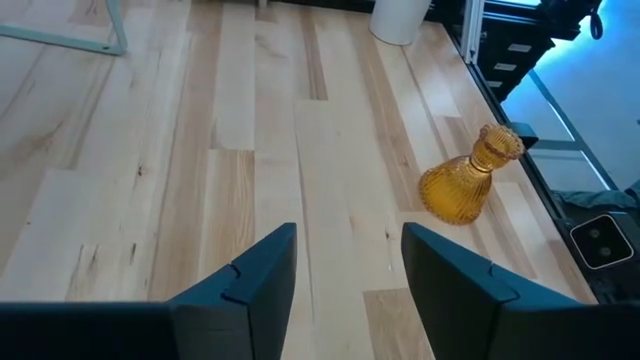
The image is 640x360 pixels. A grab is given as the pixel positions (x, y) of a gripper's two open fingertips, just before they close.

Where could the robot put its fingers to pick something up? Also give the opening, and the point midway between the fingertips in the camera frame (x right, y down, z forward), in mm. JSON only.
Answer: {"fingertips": [[451, 145], [506, 188]], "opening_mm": 62, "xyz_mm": [144, -16, 299]}

